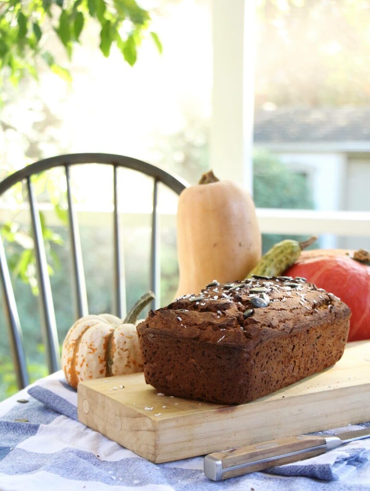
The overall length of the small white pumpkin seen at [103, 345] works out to 4.2 inches.
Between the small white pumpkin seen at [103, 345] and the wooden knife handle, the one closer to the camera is the wooden knife handle.
